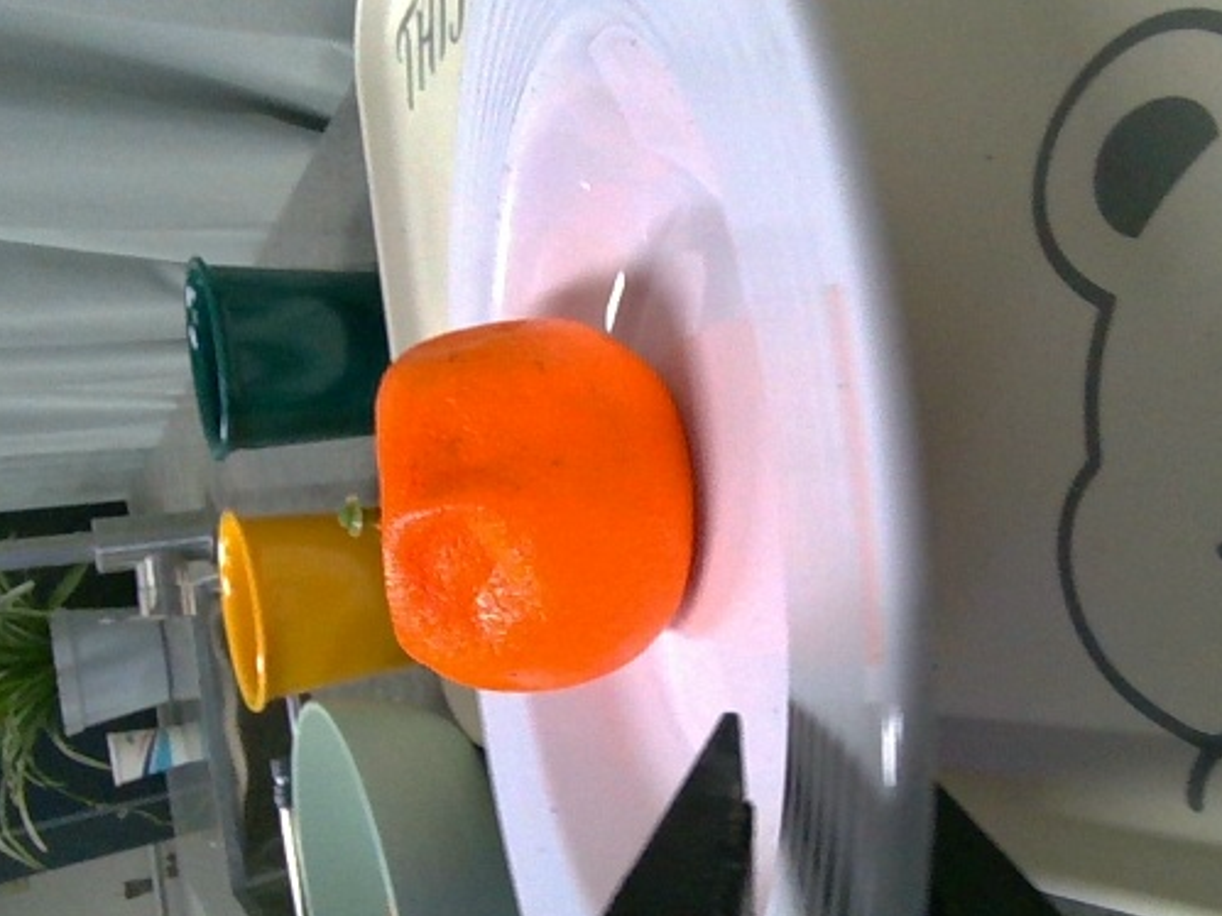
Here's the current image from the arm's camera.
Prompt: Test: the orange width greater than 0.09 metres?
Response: nope

